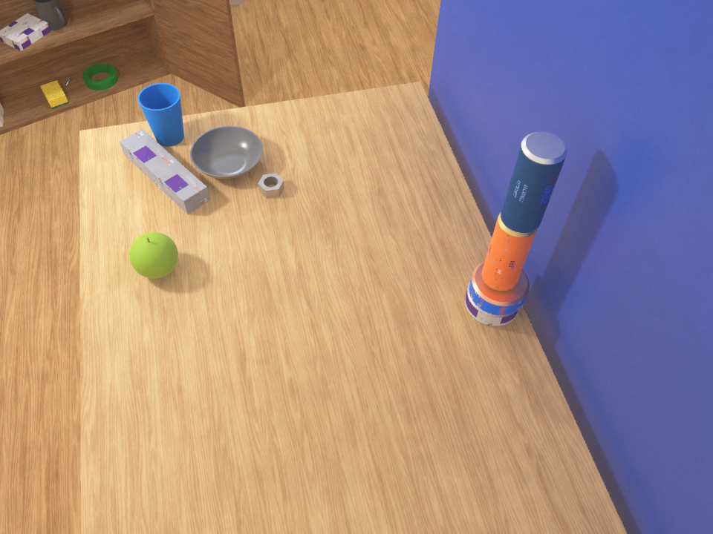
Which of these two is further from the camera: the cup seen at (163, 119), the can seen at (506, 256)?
The cup

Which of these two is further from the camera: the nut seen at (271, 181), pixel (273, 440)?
The nut seen at (271, 181)

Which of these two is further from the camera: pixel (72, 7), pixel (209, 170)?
Pixel (72, 7)

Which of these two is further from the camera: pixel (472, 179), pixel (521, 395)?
Pixel (472, 179)

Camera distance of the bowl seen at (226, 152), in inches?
Roughly 48.2 inches

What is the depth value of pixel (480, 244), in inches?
Roughly 44.0 inches

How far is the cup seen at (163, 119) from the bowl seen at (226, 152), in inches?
Roughly 4.9 inches

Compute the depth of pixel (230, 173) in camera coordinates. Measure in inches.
Roughly 47.0 inches

